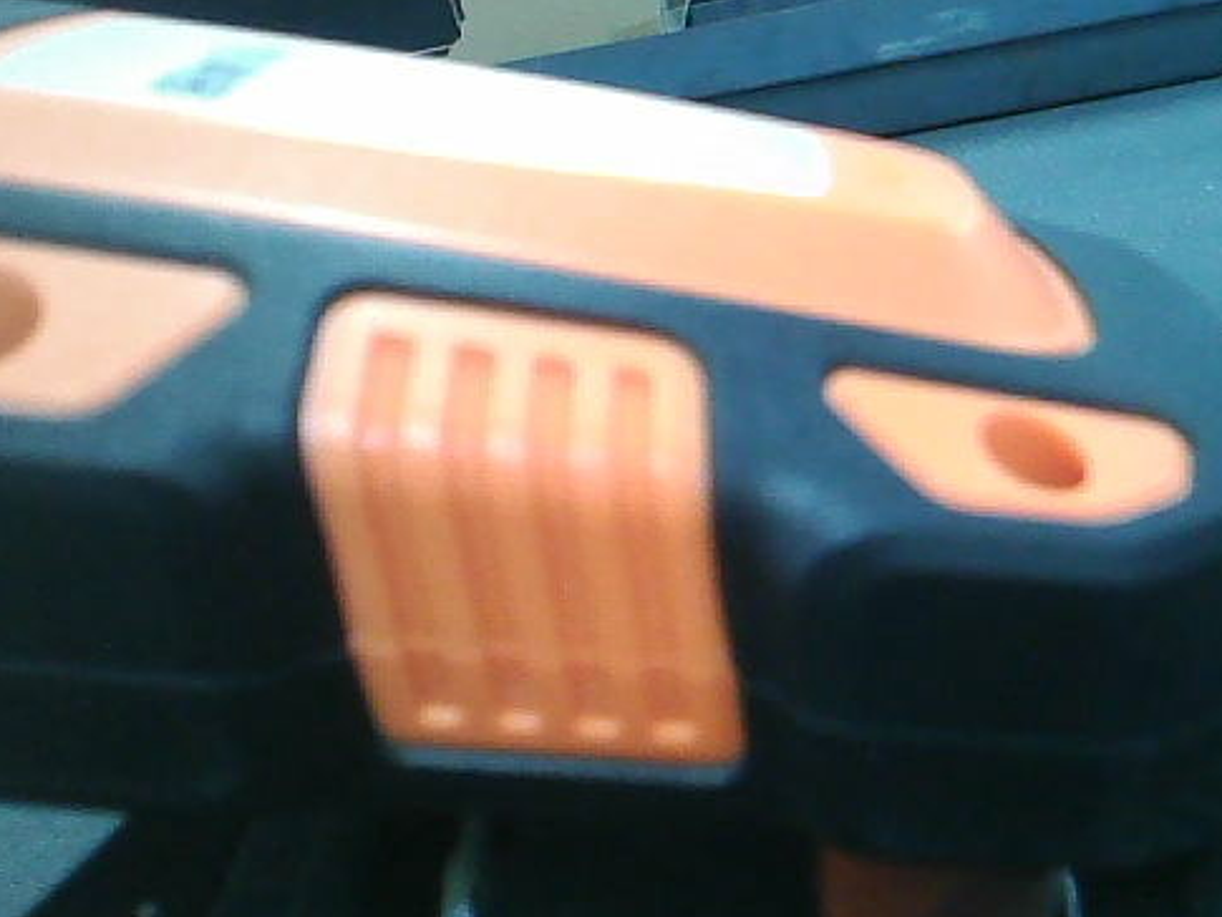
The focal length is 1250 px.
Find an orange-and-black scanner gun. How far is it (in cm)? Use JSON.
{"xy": [495, 444], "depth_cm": 6.1}
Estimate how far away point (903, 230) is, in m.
0.077
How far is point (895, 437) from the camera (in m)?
0.065
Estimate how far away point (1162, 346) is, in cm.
7.4
